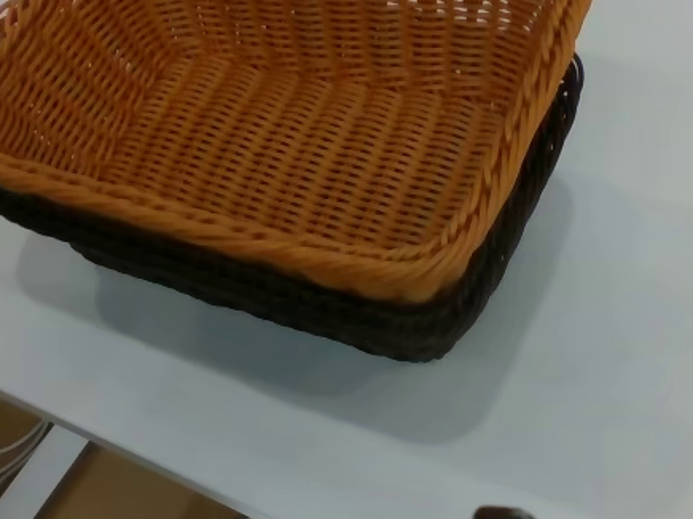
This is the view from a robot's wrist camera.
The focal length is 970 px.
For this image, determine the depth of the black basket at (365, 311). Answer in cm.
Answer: 43.7 cm
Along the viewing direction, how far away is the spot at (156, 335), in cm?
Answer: 56.1 cm
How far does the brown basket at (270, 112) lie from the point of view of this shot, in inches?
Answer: 22.6 in
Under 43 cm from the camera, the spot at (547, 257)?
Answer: no
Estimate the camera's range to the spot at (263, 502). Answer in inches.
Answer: 19.5 in
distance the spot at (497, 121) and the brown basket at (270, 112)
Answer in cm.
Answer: 13.6 cm
